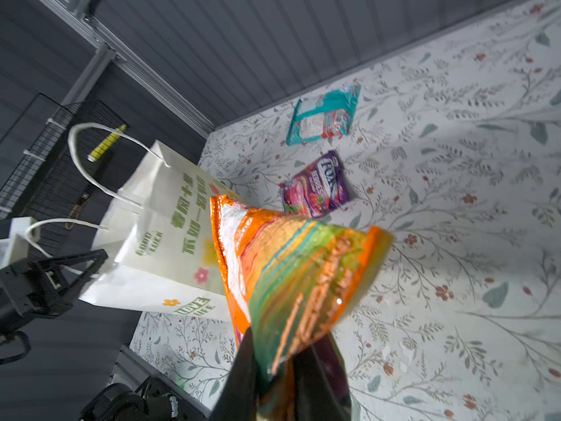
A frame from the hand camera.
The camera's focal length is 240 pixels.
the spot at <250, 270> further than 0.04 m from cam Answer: Yes
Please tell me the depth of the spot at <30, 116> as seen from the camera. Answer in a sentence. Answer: The depth is 0.545 m.
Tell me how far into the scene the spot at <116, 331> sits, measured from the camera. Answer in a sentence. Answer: The camera is 0.679 m from the spot at <116, 331>.
